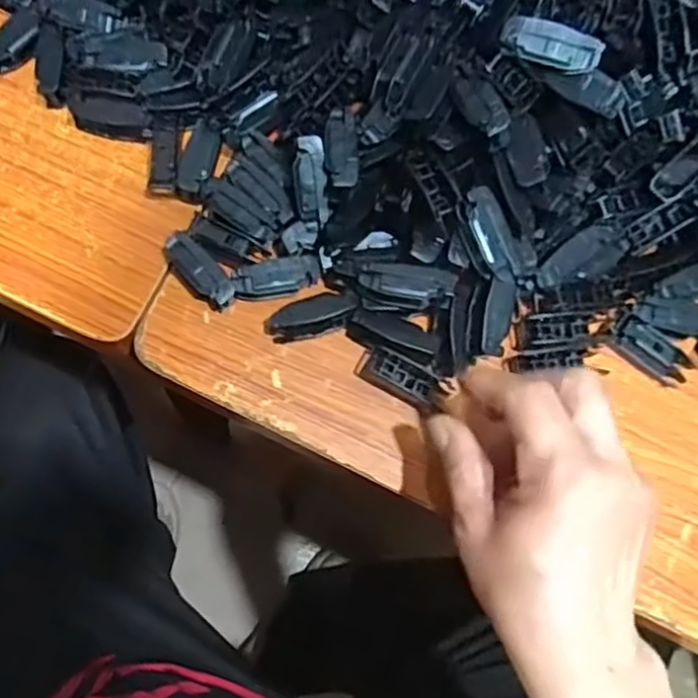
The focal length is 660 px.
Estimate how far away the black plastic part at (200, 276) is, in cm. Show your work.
Edge pixels: (167, 240), (232, 302)
Physical size ≈ 5.0 cm
Apparent size = √((232 - 167)² + (302 - 240)²) = 90 px
Depth = focal length · physical size / apparent size = 660 · 5.0 / 90 = 36.7 cm
